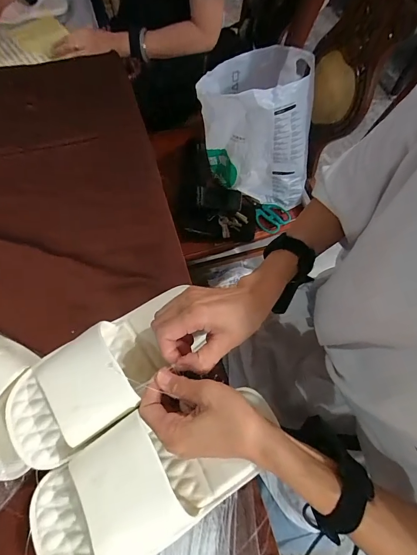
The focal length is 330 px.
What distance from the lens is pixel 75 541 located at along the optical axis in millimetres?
286

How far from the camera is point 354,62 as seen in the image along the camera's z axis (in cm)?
64.9

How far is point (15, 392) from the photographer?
0.33 metres

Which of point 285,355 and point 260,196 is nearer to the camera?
point 285,355

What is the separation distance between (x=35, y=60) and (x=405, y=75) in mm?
823

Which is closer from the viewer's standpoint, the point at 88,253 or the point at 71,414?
the point at 71,414

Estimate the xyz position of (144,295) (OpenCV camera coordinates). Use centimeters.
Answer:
(-7.8, 2.1, 40.1)

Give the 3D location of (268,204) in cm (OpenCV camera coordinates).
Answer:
(16.2, -19.8, 88.0)

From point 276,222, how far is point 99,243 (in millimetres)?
545

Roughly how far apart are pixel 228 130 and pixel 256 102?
0.10m

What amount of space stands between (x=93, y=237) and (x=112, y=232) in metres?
0.02

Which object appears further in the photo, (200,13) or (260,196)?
(260,196)

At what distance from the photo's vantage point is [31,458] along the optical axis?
31.0cm

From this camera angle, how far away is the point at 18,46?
760 millimetres

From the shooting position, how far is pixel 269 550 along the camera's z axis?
319mm

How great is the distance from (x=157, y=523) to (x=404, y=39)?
0.79 metres

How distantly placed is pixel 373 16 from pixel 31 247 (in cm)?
71.5

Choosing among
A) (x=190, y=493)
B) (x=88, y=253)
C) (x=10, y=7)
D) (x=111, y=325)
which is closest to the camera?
(x=190, y=493)

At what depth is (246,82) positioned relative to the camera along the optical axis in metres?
0.84

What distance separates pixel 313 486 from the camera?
0.892 ft

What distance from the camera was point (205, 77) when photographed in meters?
0.73

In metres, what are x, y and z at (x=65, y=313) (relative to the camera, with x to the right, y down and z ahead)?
(-0.169, 0.042, 0.388)

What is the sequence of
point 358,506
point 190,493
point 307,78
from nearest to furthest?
1. point 358,506
2. point 190,493
3. point 307,78
